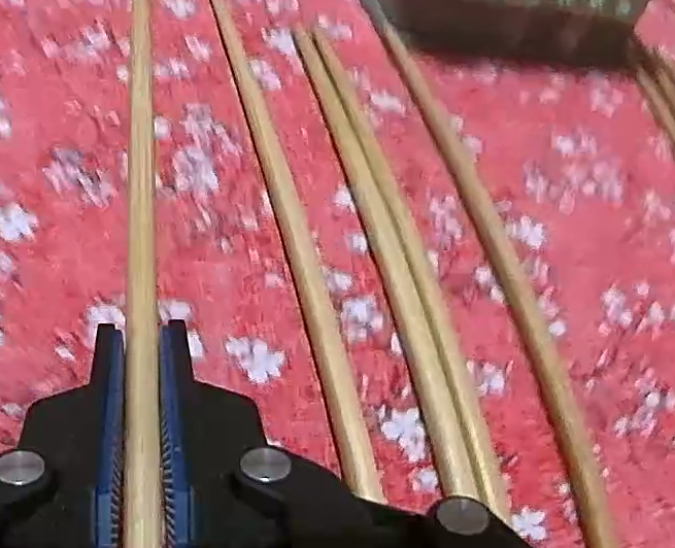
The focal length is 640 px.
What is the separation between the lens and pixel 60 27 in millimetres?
182

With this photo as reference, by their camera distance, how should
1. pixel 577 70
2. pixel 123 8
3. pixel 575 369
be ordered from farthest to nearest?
1. pixel 577 70
2. pixel 123 8
3. pixel 575 369

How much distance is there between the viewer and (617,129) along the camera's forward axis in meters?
0.24

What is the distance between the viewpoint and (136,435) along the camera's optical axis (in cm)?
10.8

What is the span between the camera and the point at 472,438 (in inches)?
5.74

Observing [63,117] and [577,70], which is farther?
[577,70]

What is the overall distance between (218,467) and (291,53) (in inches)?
6.19

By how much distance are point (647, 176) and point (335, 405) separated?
0.16m

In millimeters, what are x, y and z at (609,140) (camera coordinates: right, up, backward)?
(110, 46, -232)

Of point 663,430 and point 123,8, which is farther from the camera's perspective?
point 123,8

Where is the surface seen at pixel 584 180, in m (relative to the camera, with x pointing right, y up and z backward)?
(0.089, 0.029, -0.212)

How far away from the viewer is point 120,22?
19.1 centimetres

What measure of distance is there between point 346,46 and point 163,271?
4.47 inches

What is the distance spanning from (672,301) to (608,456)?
6.6 cm

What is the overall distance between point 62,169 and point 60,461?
99 mm

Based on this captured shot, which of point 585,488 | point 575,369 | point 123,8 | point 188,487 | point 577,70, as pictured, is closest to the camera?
point 188,487

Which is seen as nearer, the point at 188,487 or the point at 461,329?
the point at 188,487

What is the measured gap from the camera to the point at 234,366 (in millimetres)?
141

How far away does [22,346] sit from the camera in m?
0.13

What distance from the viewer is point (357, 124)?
189 millimetres

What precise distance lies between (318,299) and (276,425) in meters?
0.03

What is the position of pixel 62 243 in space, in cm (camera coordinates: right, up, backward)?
(-6.6, 0.7, -14.3)

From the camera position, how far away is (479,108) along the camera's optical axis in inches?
8.53
